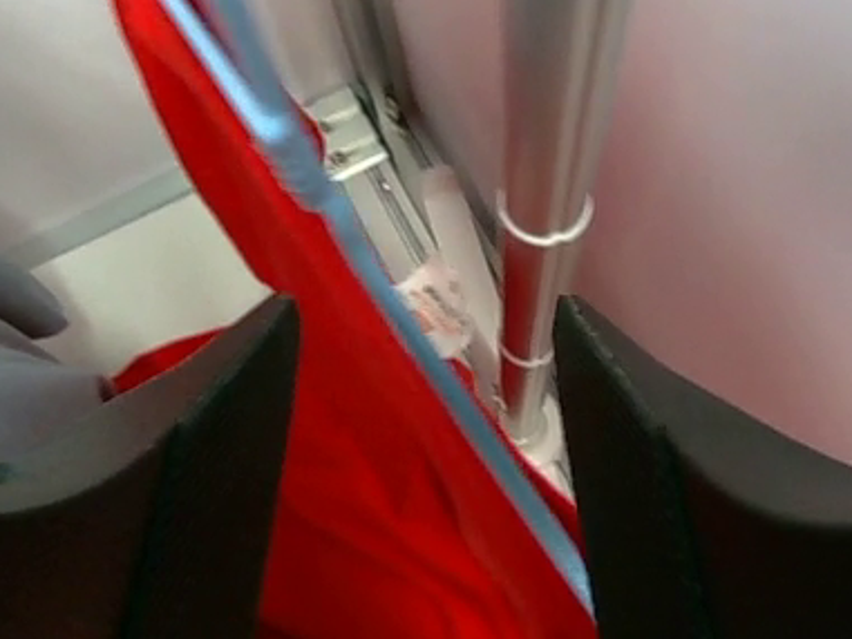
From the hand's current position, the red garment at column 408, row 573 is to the left.
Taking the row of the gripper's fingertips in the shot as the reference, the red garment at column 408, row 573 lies below it.
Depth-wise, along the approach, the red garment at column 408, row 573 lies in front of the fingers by 6.7 centimetres.
